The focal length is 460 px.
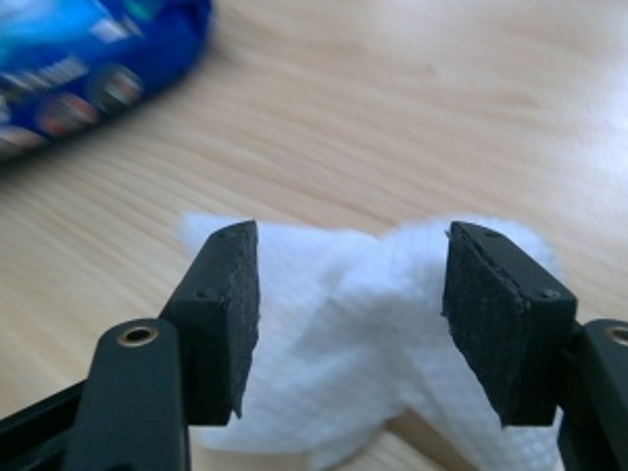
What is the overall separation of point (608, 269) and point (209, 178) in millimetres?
151

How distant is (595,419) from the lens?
0.061m

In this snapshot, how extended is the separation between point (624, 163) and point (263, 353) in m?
0.160

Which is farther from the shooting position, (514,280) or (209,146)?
(209,146)

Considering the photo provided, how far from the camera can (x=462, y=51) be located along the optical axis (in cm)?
23.1

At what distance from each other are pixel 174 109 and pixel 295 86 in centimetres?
5.9

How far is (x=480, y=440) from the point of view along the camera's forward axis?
0.325 ft

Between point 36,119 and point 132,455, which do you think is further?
point 36,119

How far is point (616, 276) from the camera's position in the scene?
15.0cm

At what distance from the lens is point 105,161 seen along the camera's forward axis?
0.645 feet

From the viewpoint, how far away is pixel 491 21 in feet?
0.808

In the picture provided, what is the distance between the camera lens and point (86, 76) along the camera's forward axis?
18.1 cm

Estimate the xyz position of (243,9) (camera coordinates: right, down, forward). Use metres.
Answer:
(-0.042, -0.135, 0.268)

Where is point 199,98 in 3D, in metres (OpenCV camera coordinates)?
(-0.056, -0.066, 0.219)

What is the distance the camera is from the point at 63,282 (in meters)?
0.161

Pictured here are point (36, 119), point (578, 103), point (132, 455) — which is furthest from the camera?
point (578, 103)

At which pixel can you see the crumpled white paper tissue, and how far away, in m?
[366,324], 0.123 m
